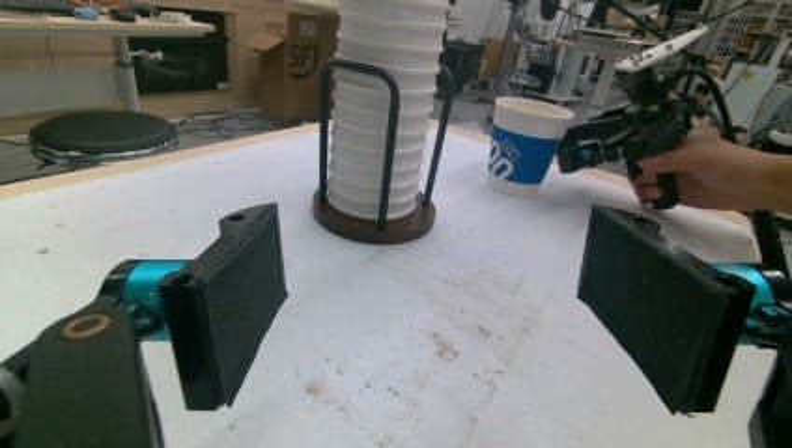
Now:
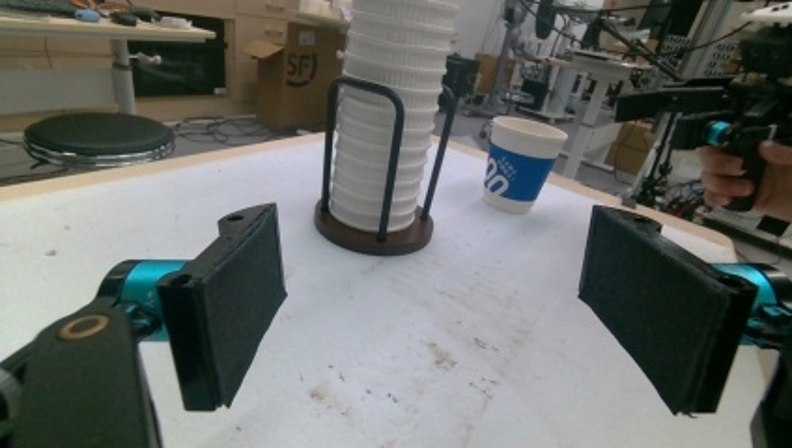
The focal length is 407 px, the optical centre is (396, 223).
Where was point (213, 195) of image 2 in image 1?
[210, 187]
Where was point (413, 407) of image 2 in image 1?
[414, 401]
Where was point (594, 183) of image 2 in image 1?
[604, 165]
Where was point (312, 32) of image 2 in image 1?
[313, 22]
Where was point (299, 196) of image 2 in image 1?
[298, 186]
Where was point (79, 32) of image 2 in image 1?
[77, 30]
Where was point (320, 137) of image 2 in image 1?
[318, 125]
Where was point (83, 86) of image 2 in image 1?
[86, 85]
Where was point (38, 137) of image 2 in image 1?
[42, 137]
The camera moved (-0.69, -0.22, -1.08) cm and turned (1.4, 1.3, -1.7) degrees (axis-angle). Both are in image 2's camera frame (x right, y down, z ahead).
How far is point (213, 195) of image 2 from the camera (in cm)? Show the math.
Match in image 1: (210, 187)
Lens distortion: small
Without the rotation = (210, 187) rotated by (-1.4, -1.3, 1.7) degrees = (200, 191)
Parallax in x = 200 - 213 = -13 px
Pixels from centre = 200 - 396 = -196 px
Depth = (focal length * move right - pixels from centre * move ahead) / parallax = (407 * (-0.69) - (-196) * (-1.08)) / (-13) = (-280.83 - 211.68) / (-13) = -492.51 / (-13) = 37.9 cm
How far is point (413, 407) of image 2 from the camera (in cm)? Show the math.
Match in image 1: (414, 401)
Lens distortion: small
Without the rotation = (414, 401) rotated by (-1.4, -1.3, 1.7) degrees = (399, 413)
Parallax in x = 399 - 413 = -14 px
Pixels from centre = 399 - 396 = 3 px
Depth = (focal length * move right - pixels from centre * move ahead) / parallax = (407 * (-0.69) - 3 * (-1.08)) / (-14) = (-280.83 - (-3.24)) / (-14) = -277.59 / (-14) = 19.8 cm
